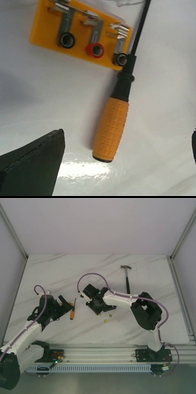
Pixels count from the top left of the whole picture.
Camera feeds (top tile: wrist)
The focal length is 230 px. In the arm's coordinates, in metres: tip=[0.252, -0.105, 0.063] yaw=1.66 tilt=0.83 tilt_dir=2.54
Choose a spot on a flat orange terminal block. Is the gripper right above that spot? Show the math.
Flat orange terminal block: at (81, 29)
Going straight down, the gripper lands at: (82, 111)
Error right in the picture ≈ 0.000 m
Error up in the picture ≈ 0.066 m
Picture right, in the arm's axes = (cos(yaw), sin(yaw)) = (cos(1.66), sin(1.66)) = (-0.089, 0.996)
Picture up, in the arm's axes = (-sin(yaw), cos(yaw)) = (-0.996, -0.089)
Move = error right × picture right + error up × picture up = 0.000 × (-0.089, 0.996) + 0.066 × (-0.996, -0.089) = (-0.066, -0.006) m
Target = tip + move = (0.252, -0.105) + (-0.066, -0.006) = (0.186, -0.111) m
Length of the move = √((-0.066)² + (-0.006)²) = 0.066 m
Lined up (within 0.02 m)? 0.066 ≥ 0.02, so no
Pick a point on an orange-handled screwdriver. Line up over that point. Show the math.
Orange-handled screwdriver: at (111, 130)
Going straight down, the gripper lands at: (82, 111)
Error right in the picture ≈ 0.017 m
Error up in the picture ≈ -0.016 m
Picture right, in the arm's axes = (cos(yaw), sin(yaw)) = (cos(1.66), sin(1.66)) = (-0.089, 0.996)
Picture up, in the arm's axes = (-sin(yaw), cos(yaw)) = (-0.996, -0.089)
Move = error right × picture right + error up × picture up = 0.017 × (-0.089, 0.996) + (-0.016) × (-0.996, -0.089) = (0.014, 0.018) m
Target = tip + move = (0.252, -0.105) + (0.014, 0.018) = (0.266, -0.087) m
Length of the move = √(0.014² + 0.018²) = 0.023 m
Lined up before the move (within 0.02 m)? 0.023 ≥ 0.02, so no
